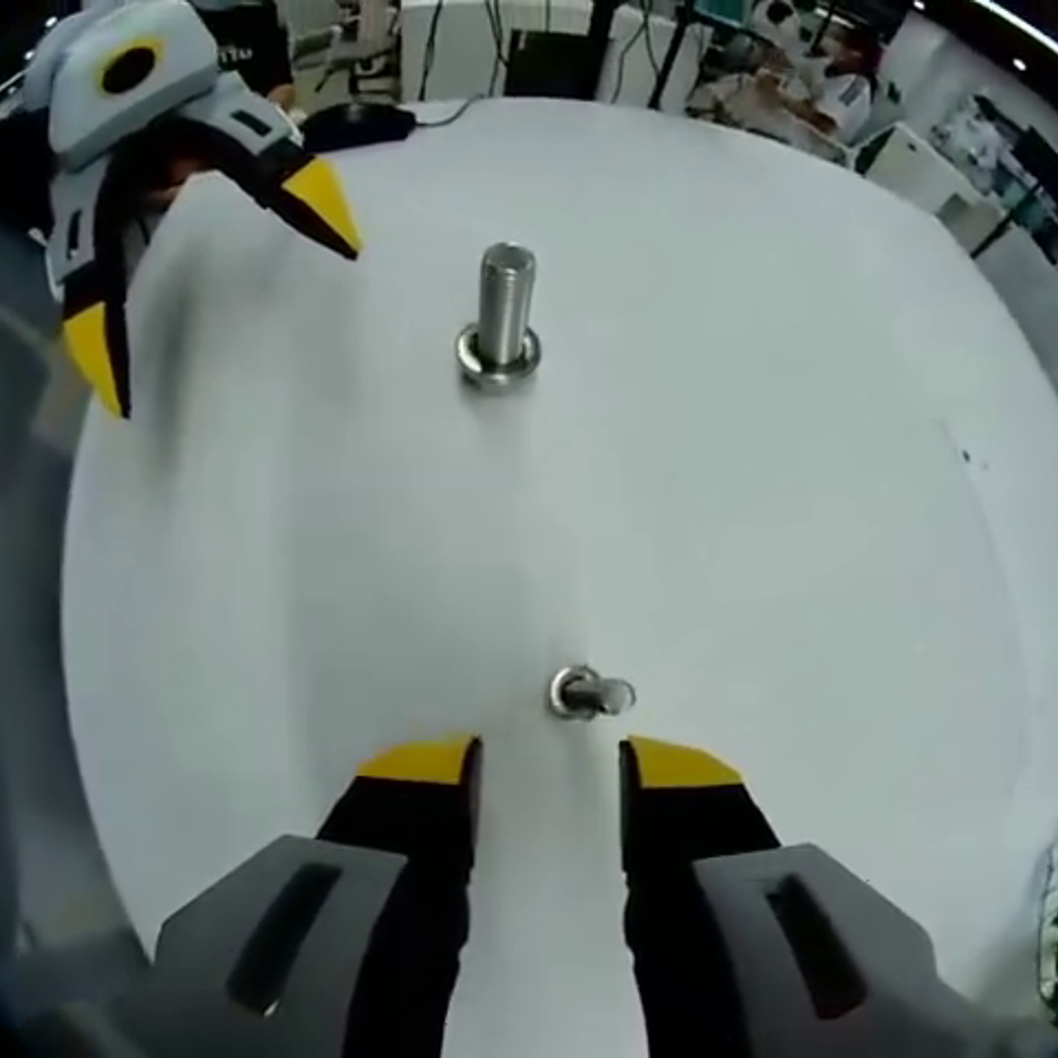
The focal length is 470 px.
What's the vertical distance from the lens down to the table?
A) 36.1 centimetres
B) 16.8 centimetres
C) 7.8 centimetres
B) 16.8 centimetres

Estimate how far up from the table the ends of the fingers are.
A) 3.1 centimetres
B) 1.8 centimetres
A) 3.1 centimetres

